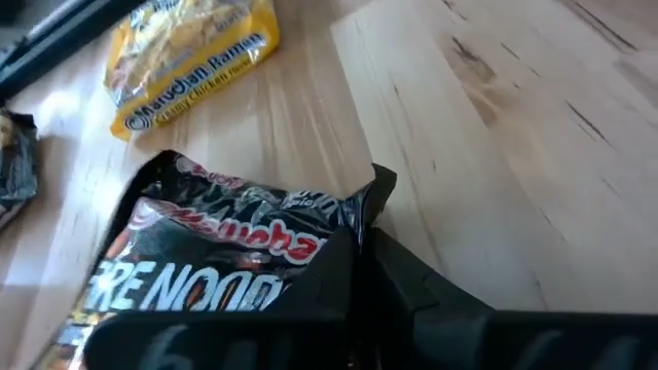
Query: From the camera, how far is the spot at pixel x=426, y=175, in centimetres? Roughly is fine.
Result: 13
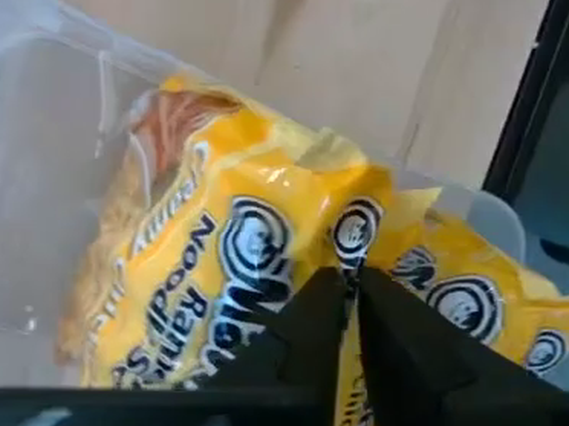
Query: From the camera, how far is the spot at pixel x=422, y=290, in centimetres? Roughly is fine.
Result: 12
